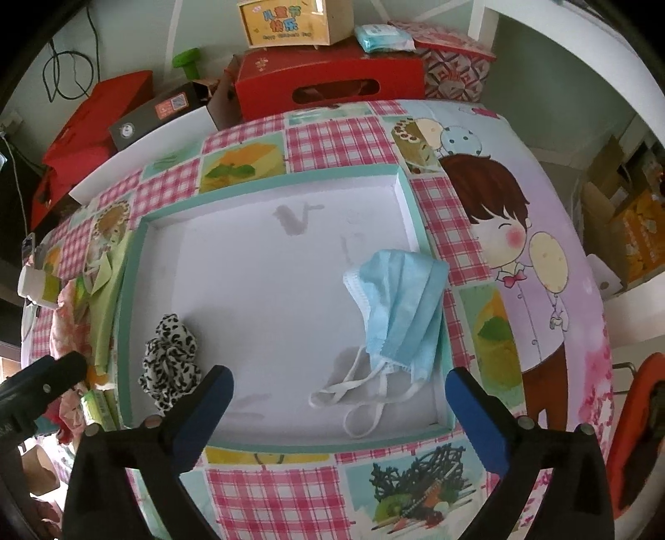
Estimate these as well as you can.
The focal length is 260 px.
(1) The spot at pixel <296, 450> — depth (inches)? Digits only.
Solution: 6.0
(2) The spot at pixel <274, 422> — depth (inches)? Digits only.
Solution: 7.1
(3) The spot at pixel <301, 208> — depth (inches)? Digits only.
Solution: 9.3
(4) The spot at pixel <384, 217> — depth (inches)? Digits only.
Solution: 9.0
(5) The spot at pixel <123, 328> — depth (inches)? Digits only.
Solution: 7.4
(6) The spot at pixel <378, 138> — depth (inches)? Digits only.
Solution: 10.4
